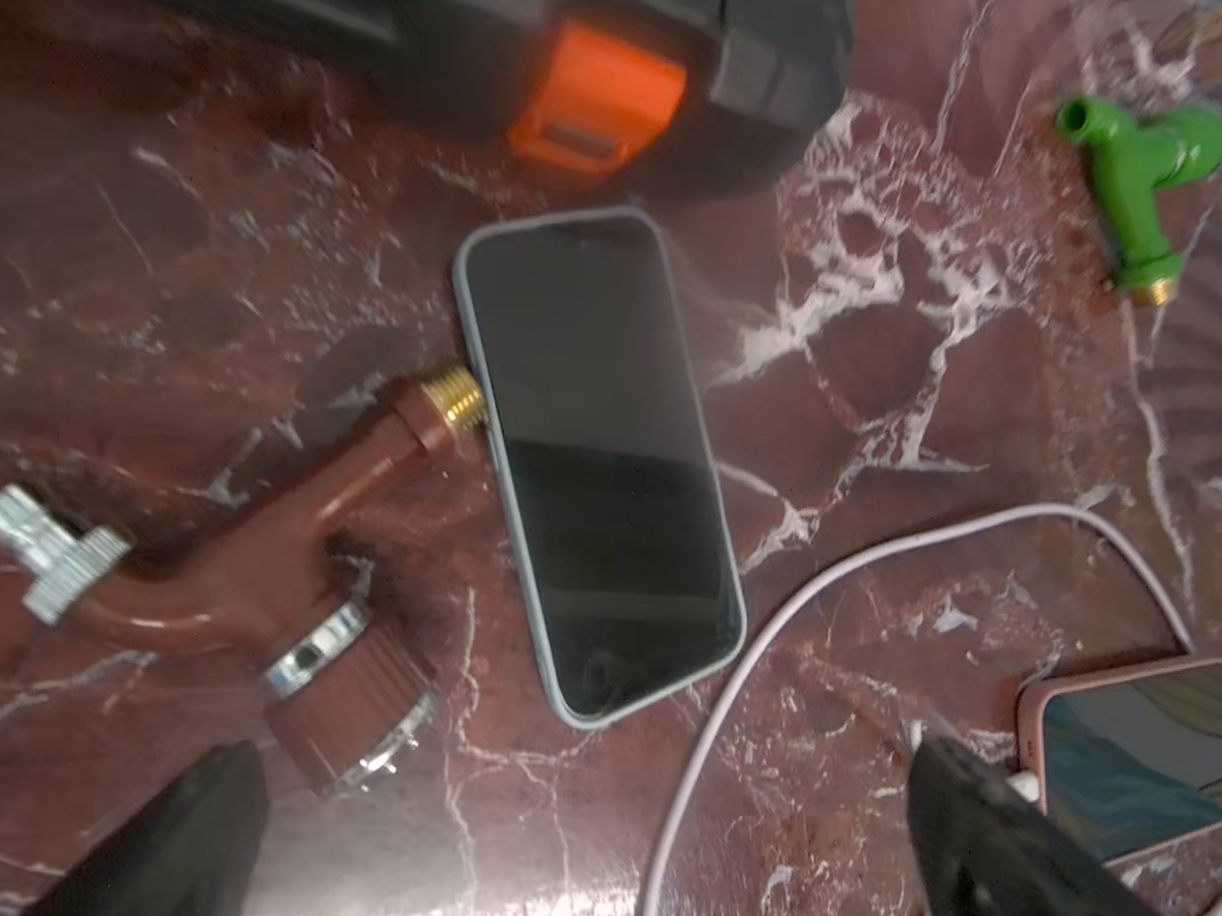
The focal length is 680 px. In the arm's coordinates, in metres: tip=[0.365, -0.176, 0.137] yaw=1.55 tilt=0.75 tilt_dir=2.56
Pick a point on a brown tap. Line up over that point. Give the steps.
Brown tap: pixel (248, 595)
Spot straight below the gripper: (402, 624)
Offset right in the picture: about -0.042 m
Offset up in the picture: about 0.013 m
Picture right, in the arm's axes = (cos(yaw), sin(yaw)) = (cos(1.55), sin(1.55)) = (0.021, 1.000)
Picture up, in the arm's axes = (-sin(yaw), cos(yaw)) = (-1.000, 0.021)
Move = offset right * picture right + offset up * picture up = -0.042 * (0.021, 1.000) + 0.013 * (-1.000, 0.021) = (-0.014, -0.042) m
Target = tip + move = (0.365, -0.176) + (-0.014, -0.042) = (0.351, -0.218) m
Distance to move = sqrt((-0.014)^2 + (-0.042)^2) = 0.044 m
Lined up already (within 0.02 m)? 0.044 >= 0.02, so no
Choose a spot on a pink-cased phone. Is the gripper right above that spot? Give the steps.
Pink-cased phone: pixel (1051, 687)
Spot straight below the gripper: (402, 624)
Offset right in the picture: about 0.286 m
Offset up in the picture: about -0.047 m
Picture right, in the arm's axes = (cos(yaw), sin(yaw)) = (cos(1.55), sin(1.55)) = (0.021, 1.000)
Picture up, in the arm's axes = (-sin(yaw), cos(yaw)) = (-1.000, 0.021)
Move = offset right * picture right + offset up * picture up = 0.286 * (0.021, 1.000) + (-0.047) * (-1.000, 0.021) = (0.053, 0.285) m
Target = tip + move = (0.365, -0.176) + (0.053, 0.285) = (0.418, 0.109) m
Distance to move = sqrt(0.053^2 + 0.285^2) = 0.290 m
Lined up (within 0.02 m)? 0.290 >= 0.02, so no
